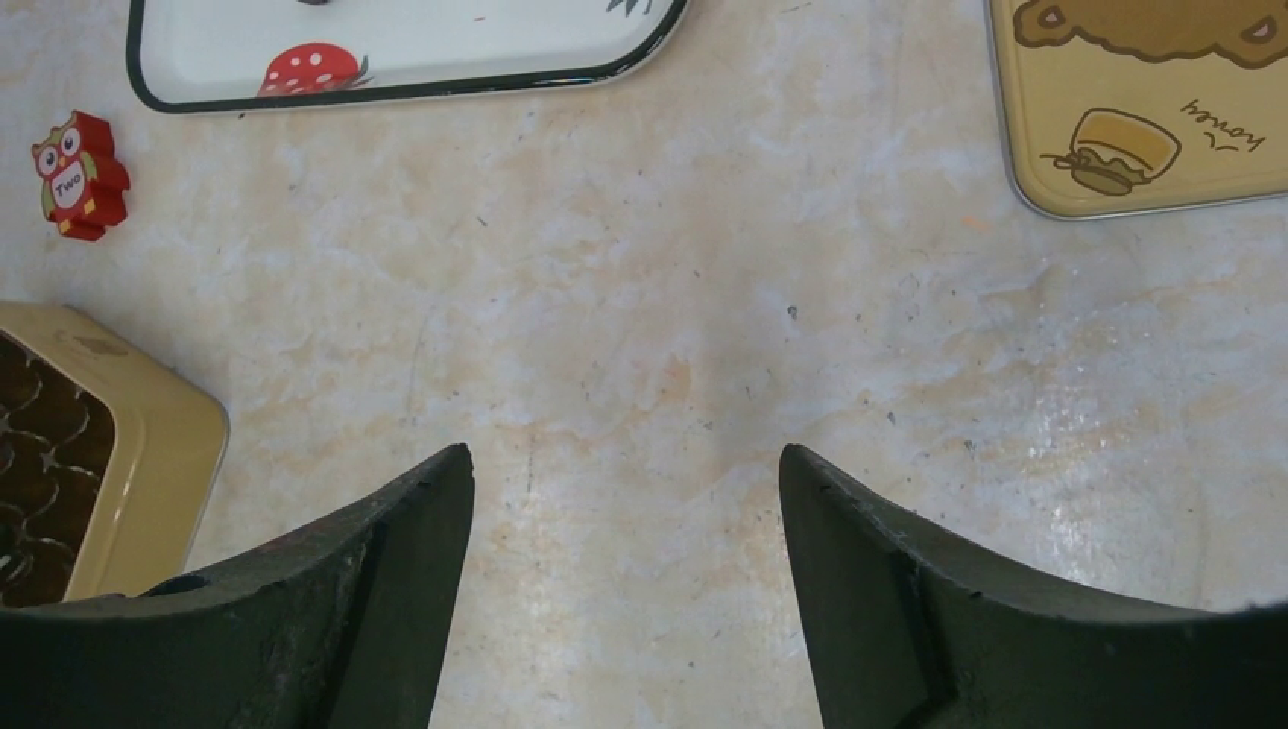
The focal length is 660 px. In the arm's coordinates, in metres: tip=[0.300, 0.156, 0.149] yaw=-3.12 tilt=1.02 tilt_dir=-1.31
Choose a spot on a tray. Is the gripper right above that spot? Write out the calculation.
Tray: pixel (230, 53)
Where the gripper would land: (748, 451)
Gap right in the image ≈ -0.300 m
Gap up in the image ≈ 0.228 m
Image right, in the arm's axes = (cos(yaw), sin(yaw)) = (cos(-3.12), sin(-3.12)) = (-1.000, -0.022)
Image up, in the arm's axes = (-sin(yaw), cos(yaw)) = (0.022, -1.000)
Move = gap right * image right + gap up * image up = -0.300 * (-1.000, -0.022) + 0.228 * (0.022, -1.000) = (0.305, -0.221) m
Goal = tip + move = (0.300, 0.156) + (0.305, -0.221) = (0.605, -0.065) m
Length of the move = sqrt(0.305^2 + (-0.221)^2) = 0.377 m
Lined up (within 0.02 m)? 0.377 >= 0.02, so no
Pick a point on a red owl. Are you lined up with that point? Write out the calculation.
Red owl: pixel (82, 173)
Where the gripper would land: (748, 451)
Gap right in the image ≈ -0.403 m
Gap up in the image ≈ 0.164 m
Image right, in the arm's axes = (cos(yaw), sin(yaw)) = (cos(-3.12), sin(-3.12)) = (-1.000, -0.022)
Image up, in the arm's axes = (-sin(yaw), cos(yaw)) = (0.022, -1.000)
Move = gap right * image right + gap up * image up = -0.403 * (-1.000, -0.022) + 0.164 * (0.022, -1.000) = (0.407, -0.155) m
Goal = tip + move = (0.300, 0.156) + (0.407, -0.155) = (0.707, 0.001) m
Length of the move = sqrt(0.407^2 + (-0.155)^2) = 0.436 m
Lined up (within 0.02 m)? 0.436 >= 0.02, so no
